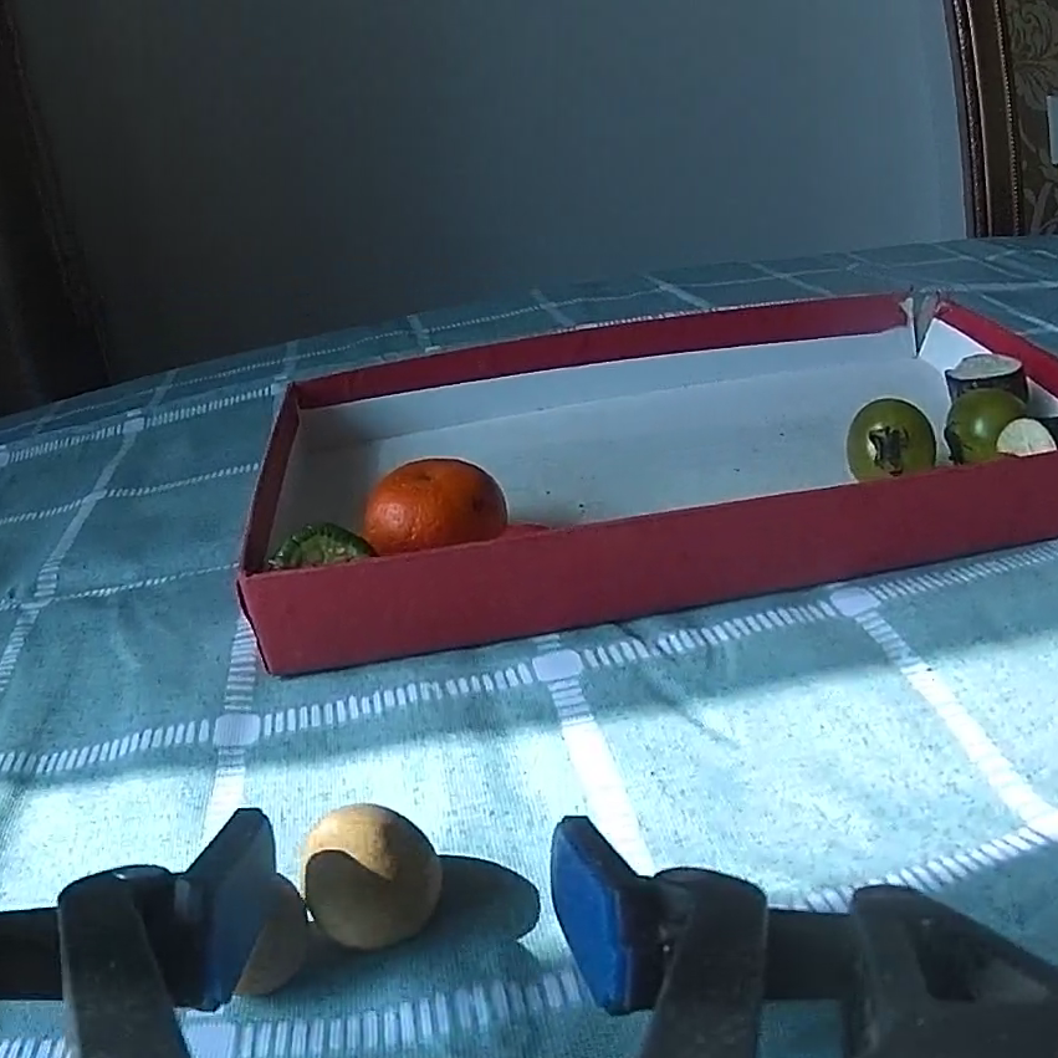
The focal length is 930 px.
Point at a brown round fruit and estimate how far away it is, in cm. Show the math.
Position in the image: (367, 864)
Edges: (371, 805), (371, 949)
Span in pixels = 949 - 805 = 144 px
Actual span ≈ 2.7 cm
Depth = focal length × actual span / span in pixels = 930 × 2.7 / 144 = 17.4 cm
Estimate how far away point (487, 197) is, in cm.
112.6
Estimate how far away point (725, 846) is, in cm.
18.2
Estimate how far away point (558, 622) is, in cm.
26.0
